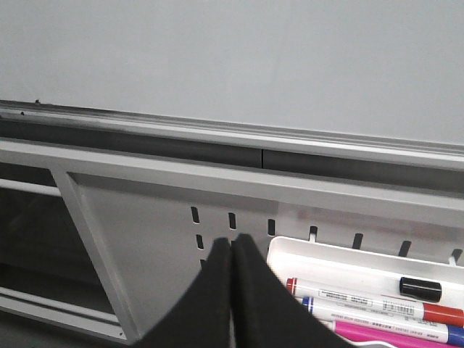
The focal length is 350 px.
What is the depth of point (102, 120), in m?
0.314
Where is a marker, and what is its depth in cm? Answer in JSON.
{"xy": [301, 288], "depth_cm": 33.3}
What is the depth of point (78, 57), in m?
0.284
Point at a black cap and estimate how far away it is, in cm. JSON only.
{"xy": [424, 290], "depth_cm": 32.5}
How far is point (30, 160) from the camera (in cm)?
37.0
